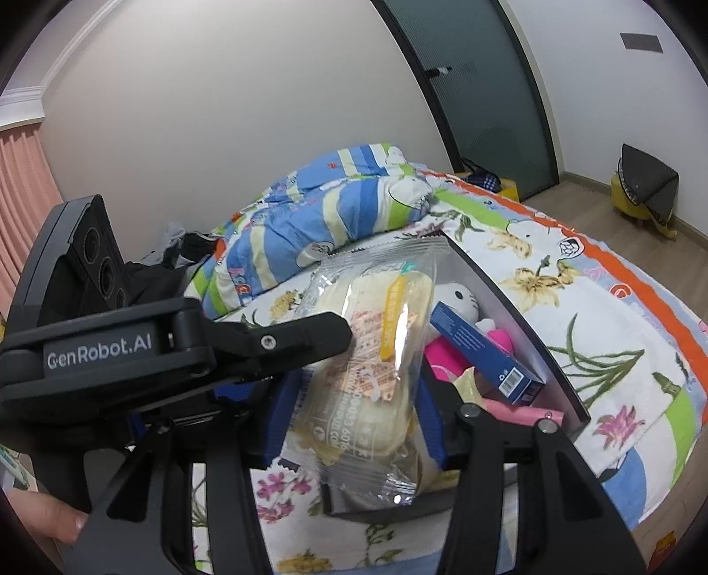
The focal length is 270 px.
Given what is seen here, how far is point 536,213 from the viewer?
51.5 cm

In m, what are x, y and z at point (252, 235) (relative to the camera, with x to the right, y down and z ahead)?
(-0.298, -0.151, 0.741)

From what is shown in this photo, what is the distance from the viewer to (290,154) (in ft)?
3.853

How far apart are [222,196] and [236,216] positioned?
0.660ft

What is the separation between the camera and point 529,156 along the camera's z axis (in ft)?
4.428

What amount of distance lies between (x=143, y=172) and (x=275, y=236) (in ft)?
3.564

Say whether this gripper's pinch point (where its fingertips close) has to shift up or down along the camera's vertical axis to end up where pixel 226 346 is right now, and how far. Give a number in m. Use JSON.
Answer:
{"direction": "up", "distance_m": 0.020}

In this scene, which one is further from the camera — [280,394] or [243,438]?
[280,394]

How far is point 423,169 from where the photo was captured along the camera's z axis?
1.151 m

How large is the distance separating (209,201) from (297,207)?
77.0cm

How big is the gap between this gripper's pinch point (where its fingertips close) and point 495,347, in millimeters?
143

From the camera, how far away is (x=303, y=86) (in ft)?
3.327

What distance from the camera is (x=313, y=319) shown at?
0.107 metres

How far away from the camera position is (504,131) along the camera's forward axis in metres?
1.254

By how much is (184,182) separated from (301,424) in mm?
1454

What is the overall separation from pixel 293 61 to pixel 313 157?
53.0cm

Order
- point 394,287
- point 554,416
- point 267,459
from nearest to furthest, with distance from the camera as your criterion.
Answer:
point 267,459
point 394,287
point 554,416

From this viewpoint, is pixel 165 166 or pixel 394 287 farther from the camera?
pixel 165 166

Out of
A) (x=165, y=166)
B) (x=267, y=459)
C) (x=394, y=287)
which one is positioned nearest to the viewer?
(x=267, y=459)

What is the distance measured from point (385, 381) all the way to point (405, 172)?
3.182 ft

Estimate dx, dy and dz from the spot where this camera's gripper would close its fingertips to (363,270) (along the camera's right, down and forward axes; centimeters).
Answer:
(0.3, -4.6, 1.8)

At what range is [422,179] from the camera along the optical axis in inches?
30.33

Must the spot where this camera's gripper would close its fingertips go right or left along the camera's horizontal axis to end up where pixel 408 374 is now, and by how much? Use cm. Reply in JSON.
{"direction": "right", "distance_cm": 2.0}

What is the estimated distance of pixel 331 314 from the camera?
11.1 centimetres

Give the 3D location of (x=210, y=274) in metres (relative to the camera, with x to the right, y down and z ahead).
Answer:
(-0.469, -0.042, 0.793)

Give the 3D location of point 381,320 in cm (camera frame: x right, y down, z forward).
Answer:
(1.1, 1.4, 11.9)

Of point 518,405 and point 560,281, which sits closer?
point 518,405
